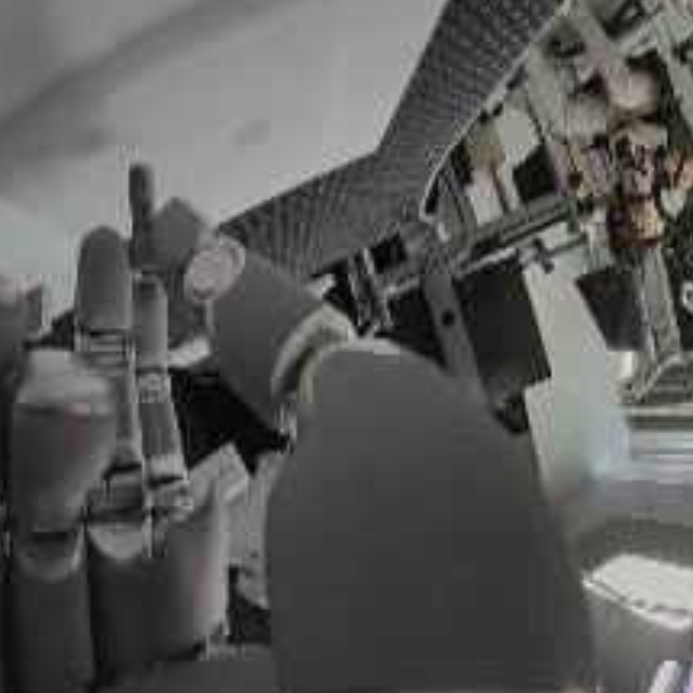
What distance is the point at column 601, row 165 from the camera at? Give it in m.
Roughly 2.445 meters.

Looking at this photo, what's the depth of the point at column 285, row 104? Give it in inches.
Roughly 6.2 inches.

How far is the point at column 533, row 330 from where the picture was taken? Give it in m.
Roughly 1.212 meters.

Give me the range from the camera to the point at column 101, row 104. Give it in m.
Roughly 0.098 meters.

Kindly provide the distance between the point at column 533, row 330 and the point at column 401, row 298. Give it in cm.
Roughly 38.6 centimeters.

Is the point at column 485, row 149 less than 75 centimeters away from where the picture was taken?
Nope.

